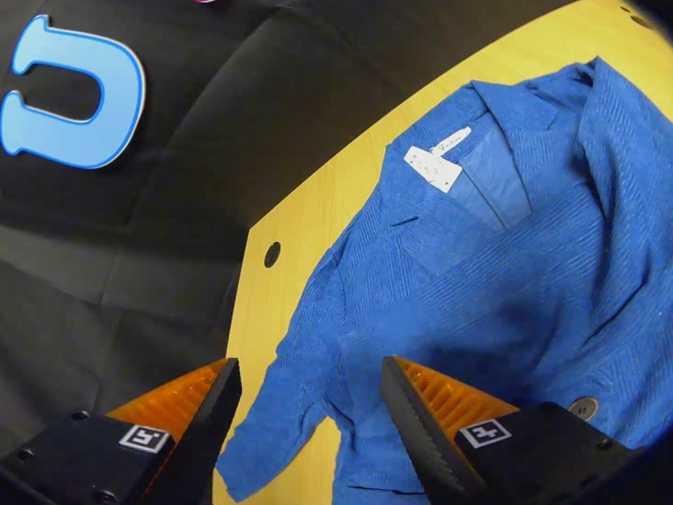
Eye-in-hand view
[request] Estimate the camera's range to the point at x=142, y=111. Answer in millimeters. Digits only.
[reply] 322
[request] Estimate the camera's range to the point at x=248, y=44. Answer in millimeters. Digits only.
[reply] 276
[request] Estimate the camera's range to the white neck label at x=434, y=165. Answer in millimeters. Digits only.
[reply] 308
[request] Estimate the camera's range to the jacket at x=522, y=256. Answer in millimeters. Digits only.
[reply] 194
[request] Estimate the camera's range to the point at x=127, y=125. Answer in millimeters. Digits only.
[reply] 329
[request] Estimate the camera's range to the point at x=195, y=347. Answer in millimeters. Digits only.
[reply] 715
